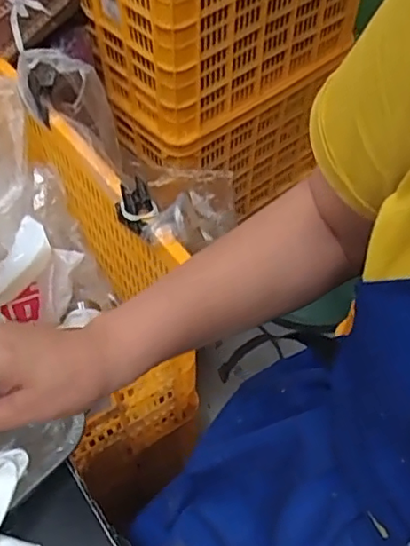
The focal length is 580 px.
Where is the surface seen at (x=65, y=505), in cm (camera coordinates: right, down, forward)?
(-11.5, 19.0, 44.5)

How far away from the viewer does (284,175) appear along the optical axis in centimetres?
188.4

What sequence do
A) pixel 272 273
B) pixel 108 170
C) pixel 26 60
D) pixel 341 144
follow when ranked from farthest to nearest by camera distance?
1. pixel 26 60
2. pixel 108 170
3. pixel 272 273
4. pixel 341 144

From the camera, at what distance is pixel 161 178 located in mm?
1121

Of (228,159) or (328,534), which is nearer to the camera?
(328,534)

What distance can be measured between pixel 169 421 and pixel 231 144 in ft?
2.692

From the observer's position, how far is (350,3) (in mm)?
1604

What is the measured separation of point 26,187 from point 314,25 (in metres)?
0.894

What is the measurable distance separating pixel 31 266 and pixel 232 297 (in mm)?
608

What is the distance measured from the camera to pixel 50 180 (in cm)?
101.4

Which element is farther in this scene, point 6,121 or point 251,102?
point 251,102

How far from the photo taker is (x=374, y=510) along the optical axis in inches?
12.48

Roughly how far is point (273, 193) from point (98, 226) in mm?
993

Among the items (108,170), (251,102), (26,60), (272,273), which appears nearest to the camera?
(272,273)

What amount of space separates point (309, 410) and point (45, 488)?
0.742ft

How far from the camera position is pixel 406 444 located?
0.274 m

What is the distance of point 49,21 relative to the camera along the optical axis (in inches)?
48.68

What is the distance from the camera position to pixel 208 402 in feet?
4.643

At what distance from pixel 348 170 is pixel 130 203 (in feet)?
1.569

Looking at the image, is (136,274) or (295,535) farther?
(136,274)

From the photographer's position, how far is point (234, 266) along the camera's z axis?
0.431 metres

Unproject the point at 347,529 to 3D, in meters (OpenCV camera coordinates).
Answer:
(0.092, 0.164, 0.351)

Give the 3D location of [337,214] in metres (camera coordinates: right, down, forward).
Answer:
(0.099, -0.040, 0.457)
